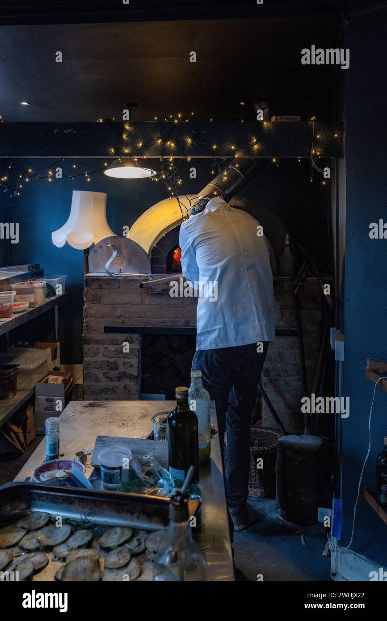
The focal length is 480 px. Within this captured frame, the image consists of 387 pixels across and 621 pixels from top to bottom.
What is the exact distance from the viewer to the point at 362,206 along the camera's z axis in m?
2.43

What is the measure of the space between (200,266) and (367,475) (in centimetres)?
149

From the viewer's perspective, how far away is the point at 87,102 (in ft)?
13.7

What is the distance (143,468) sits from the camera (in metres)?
1.47

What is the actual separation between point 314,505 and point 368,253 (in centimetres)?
165

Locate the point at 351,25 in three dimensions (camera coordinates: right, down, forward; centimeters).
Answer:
(79, -144, 240)

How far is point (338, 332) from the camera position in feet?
8.73

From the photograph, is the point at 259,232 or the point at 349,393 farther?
the point at 259,232

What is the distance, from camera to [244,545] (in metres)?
2.86

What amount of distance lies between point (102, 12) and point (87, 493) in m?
2.47

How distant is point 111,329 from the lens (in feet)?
13.9

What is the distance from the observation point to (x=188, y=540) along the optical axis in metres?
1.07

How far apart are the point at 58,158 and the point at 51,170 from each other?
25cm

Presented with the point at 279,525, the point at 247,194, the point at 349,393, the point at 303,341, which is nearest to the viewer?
the point at 349,393

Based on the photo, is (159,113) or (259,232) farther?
(159,113)

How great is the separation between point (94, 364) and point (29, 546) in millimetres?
3145

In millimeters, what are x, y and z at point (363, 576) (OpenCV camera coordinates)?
(871, 1360, 2439)

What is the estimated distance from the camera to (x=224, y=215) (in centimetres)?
301

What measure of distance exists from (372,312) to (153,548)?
1760 mm

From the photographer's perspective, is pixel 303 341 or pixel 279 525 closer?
pixel 279 525

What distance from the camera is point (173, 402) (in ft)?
7.29

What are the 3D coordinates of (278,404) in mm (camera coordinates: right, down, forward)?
(685, 765, 3854)

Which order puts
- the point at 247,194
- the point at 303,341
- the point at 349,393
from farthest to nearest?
the point at 247,194 > the point at 303,341 > the point at 349,393
